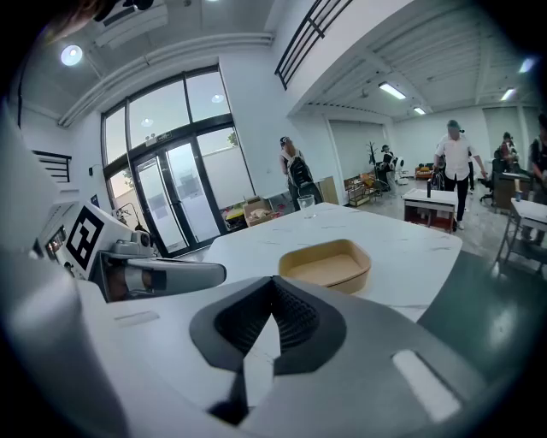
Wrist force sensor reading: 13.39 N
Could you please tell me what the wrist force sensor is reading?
13.39 N
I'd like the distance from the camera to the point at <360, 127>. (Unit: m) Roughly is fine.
3.3 metres.
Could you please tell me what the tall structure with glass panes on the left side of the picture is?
It is a dark-framed glass double door with window panes around it.
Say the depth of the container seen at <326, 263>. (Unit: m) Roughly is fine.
0.3 metres.
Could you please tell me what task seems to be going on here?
A gripper seems to be held over a white table near an open container, perhaps to pick something up or put it down.
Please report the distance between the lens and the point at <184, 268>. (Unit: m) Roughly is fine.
0.1 metres.
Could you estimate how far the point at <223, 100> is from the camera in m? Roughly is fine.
2.4 metres.
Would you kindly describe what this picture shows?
A wide-angle view from behind a gripper shows a white table with a tan, open container on it, in a bright room with glass doors on the left and several people in the background.
